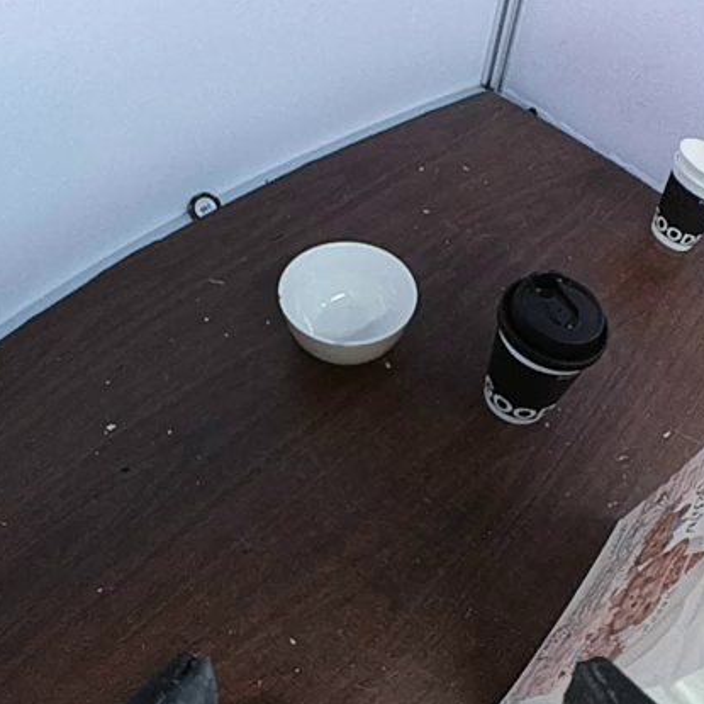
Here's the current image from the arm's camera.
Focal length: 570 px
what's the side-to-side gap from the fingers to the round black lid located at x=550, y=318 The lateral offset of the round black lid located at x=550, y=318 from the gripper fingertips is 114 millimetres right.
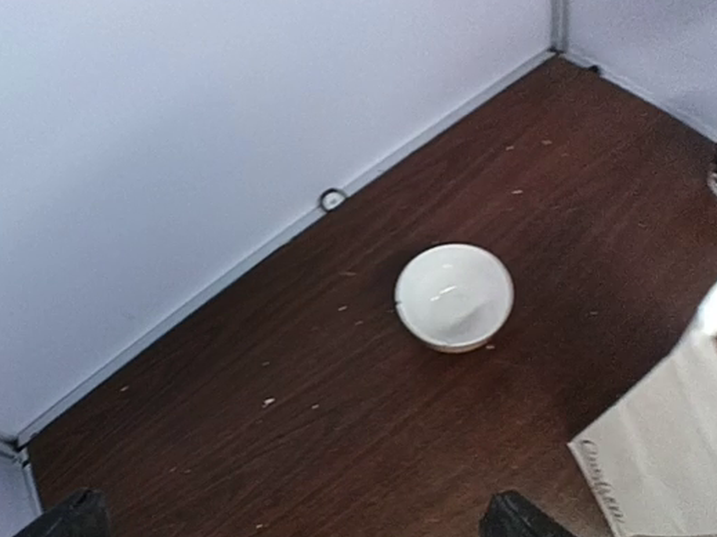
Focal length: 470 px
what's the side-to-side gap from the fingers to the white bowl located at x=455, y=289 The lateral offset of the white bowl located at x=455, y=289 from the gripper fingertips is 175 millimetres right.
